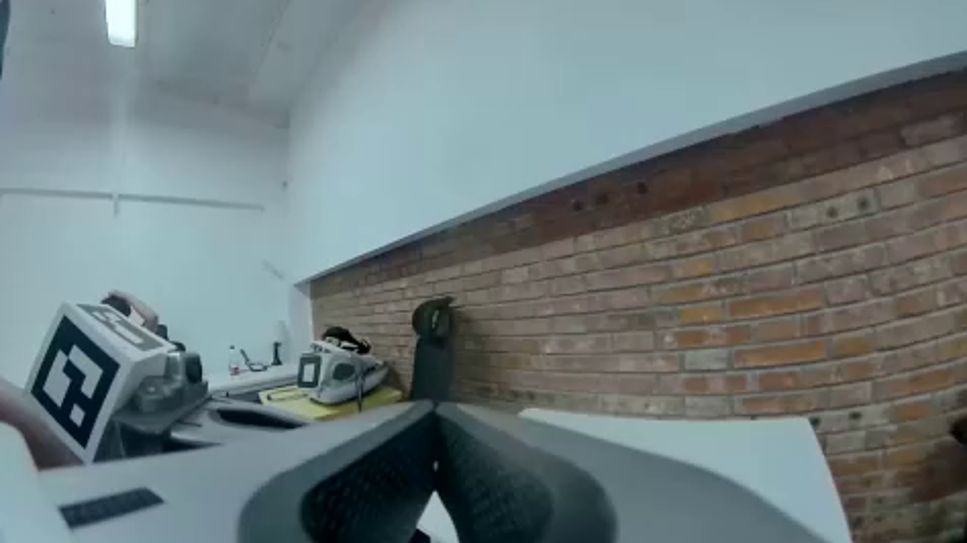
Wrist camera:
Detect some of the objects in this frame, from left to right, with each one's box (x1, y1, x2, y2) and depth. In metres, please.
1. yellow mat: [259, 386, 404, 421]; 1.213 m
2. black office chair: [410, 296, 455, 402]; 1.072 m

